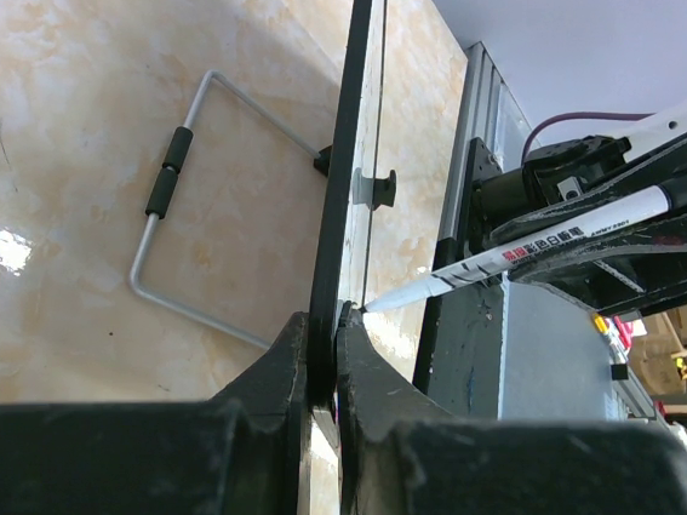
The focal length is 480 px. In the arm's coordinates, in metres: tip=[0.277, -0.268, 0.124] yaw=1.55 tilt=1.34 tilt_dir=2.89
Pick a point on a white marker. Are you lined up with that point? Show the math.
White marker: at (648, 202)
Going straight down, the gripper lands at: (158, 363)
Offset right in the picture ≈ 0.092 m
Offset up in the picture ≈ 0.047 m
Picture right, in the arm's axes = (cos(yaw), sin(yaw)) = (cos(1.55), sin(1.55)) = (0.021, 1.000)
Picture up, in the arm's axes = (-sin(yaw), cos(yaw)) = (-1.000, 0.021)
Move = offset right * picture right + offset up * picture up = 0.092 * (0.021, 1.000) + 0.047 * (-1.000, 0.021) = (-0.045, 0.093) m
Goal = tip + move = (0.277, -0.268) + (-0.045, 0.093) = (0.232, -0.175) m
Length of the move = sqrt((-0.045)^2 + 0.093^2) = 0.103 m
Lined up (within 0.02 m)? 0.103 >= 0.02, so no
